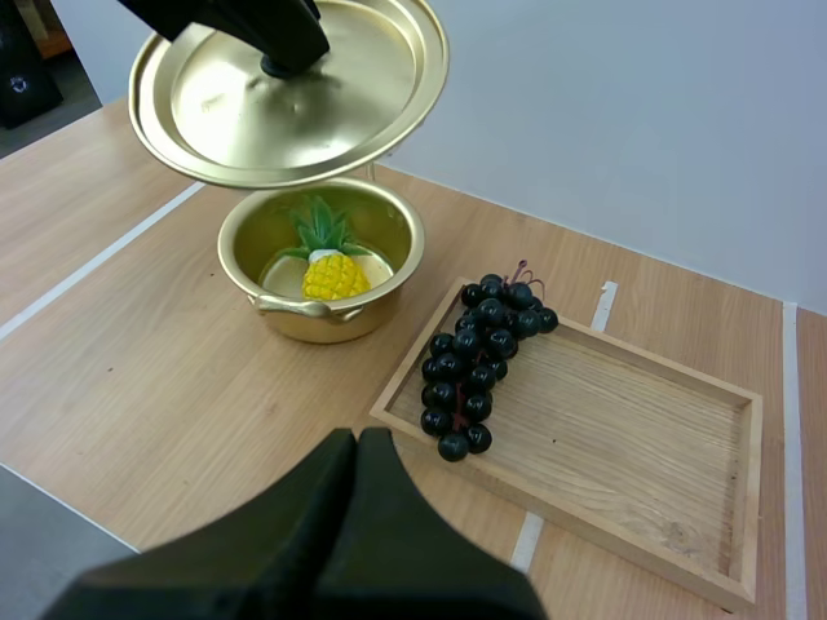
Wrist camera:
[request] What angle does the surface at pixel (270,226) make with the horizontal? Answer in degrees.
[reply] 80 degrees
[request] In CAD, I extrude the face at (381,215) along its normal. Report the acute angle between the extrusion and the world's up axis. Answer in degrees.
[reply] 80 degrees
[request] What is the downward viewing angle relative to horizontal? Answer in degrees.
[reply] 49 degrees
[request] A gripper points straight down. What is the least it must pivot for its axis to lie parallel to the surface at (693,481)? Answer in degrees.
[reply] 90 degrees
